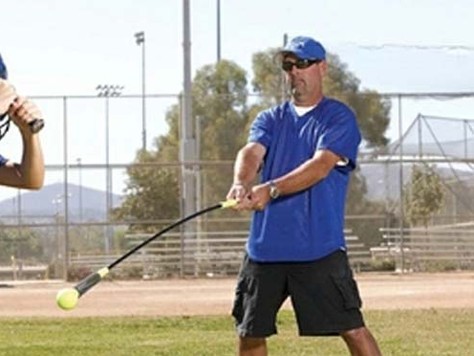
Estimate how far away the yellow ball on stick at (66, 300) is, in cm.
705.9
